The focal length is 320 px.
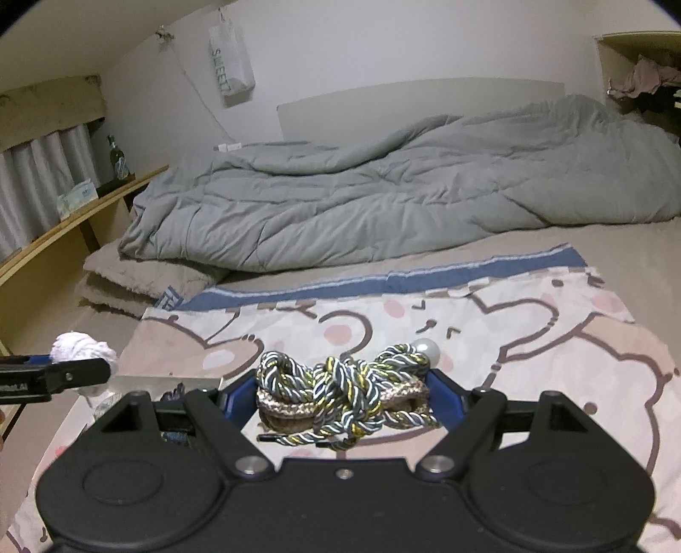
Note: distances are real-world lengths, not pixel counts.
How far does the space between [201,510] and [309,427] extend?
7.8cm

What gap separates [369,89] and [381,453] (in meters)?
1.128

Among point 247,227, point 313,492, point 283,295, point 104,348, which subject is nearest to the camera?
point 313,492

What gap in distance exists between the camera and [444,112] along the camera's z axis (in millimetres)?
972

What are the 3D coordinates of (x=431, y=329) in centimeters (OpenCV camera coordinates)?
(12.9, 5.1, 47.1)

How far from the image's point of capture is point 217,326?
0.591m

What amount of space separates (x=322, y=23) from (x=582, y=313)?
1213mm

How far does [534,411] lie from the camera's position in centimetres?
7.6

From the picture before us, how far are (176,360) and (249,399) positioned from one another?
1.717ft

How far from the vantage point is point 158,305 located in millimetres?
678

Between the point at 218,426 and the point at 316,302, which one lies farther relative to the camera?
the point at 316,302

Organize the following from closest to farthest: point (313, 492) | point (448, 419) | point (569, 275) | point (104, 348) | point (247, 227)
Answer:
1. point (313, 492)
2. point (448, 419)
3. point (104, 348)
4. point (569, 275)
5. point (247, 227)

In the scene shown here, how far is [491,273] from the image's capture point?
54.8cm

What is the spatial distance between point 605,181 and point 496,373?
69.5 centimetres

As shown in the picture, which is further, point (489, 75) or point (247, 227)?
point (489, 75)

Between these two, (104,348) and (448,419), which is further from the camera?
(104,348)

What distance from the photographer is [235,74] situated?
88.7cm

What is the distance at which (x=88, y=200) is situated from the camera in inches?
32.44

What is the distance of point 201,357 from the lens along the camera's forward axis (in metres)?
0.533

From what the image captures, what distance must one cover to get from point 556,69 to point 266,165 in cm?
119.8

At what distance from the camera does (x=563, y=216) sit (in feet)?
2.070

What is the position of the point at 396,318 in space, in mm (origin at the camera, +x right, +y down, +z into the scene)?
(79, 36, 503)

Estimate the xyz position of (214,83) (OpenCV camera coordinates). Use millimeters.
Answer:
(-529, -848, 975)
